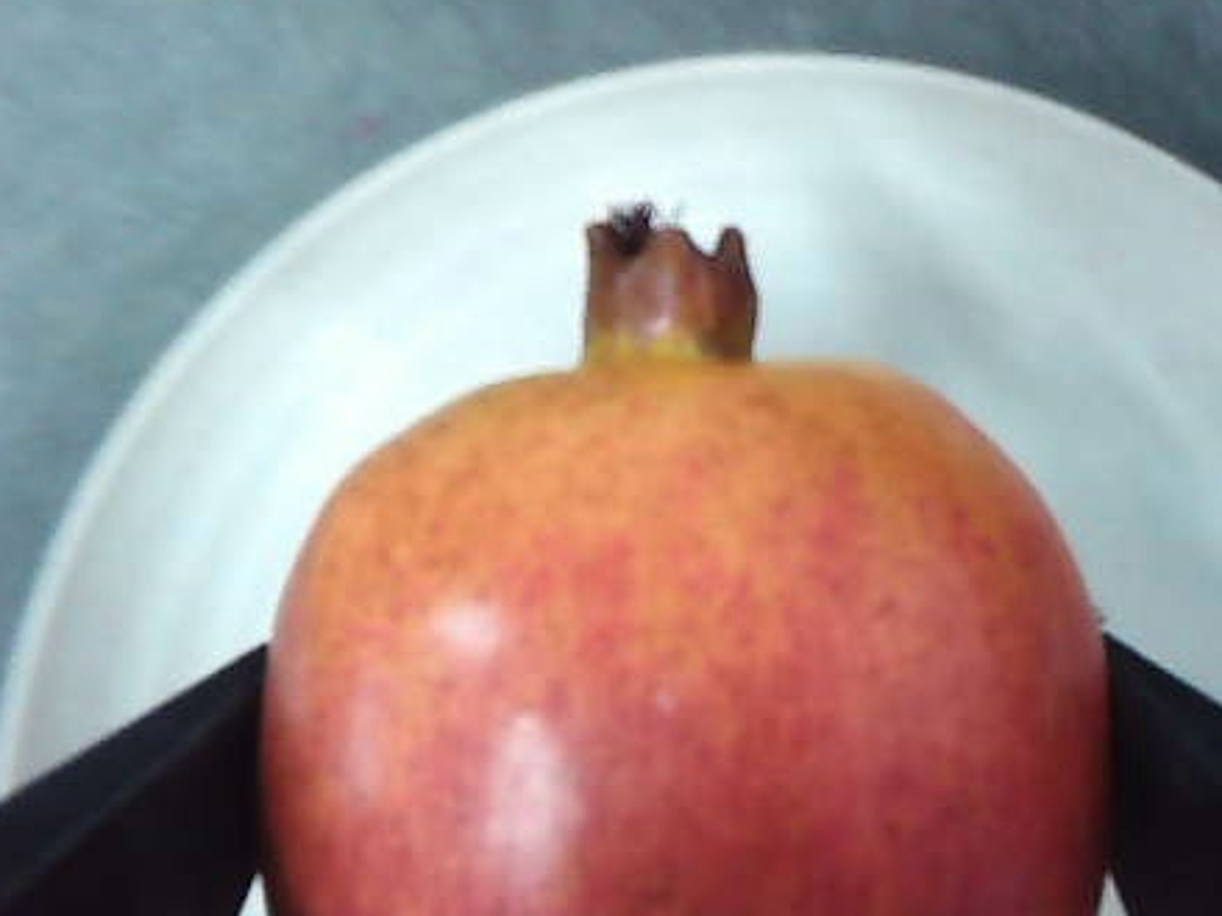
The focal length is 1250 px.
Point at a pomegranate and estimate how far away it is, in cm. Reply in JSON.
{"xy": [686, 716], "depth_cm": 8.4}
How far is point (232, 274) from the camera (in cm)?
21.0
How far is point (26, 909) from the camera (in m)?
0.08
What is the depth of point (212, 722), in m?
0.11
